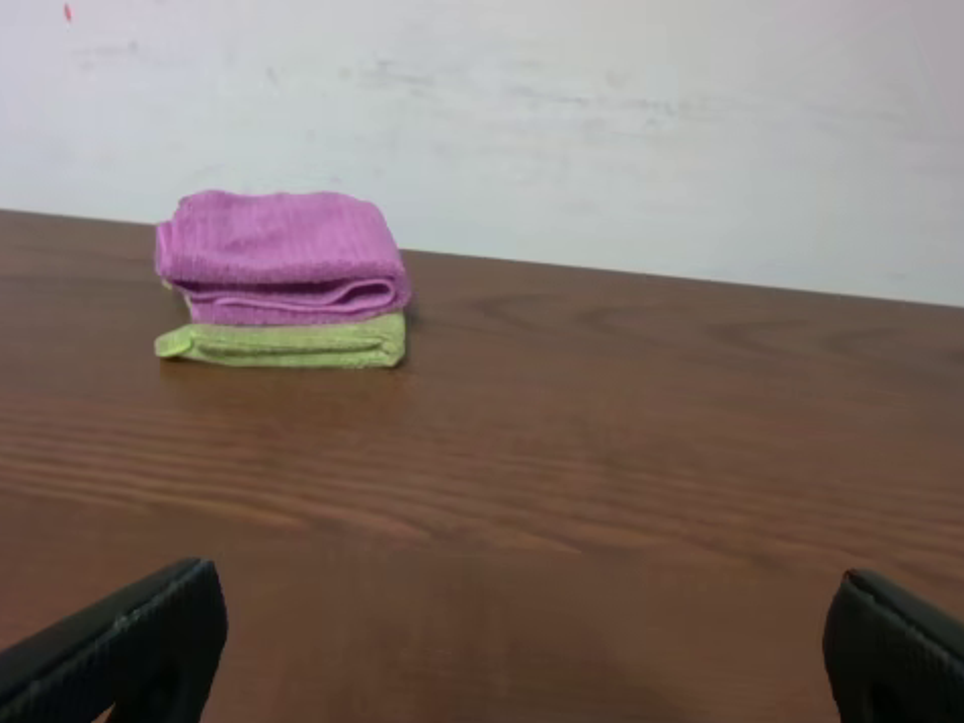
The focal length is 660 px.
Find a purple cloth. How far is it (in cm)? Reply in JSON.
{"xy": [280, 260], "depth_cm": 42.9}
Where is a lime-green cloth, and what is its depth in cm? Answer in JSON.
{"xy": [339, 345], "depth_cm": 43.6}
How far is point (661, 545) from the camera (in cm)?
33.5
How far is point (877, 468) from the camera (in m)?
0.41
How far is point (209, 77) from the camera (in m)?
0.56
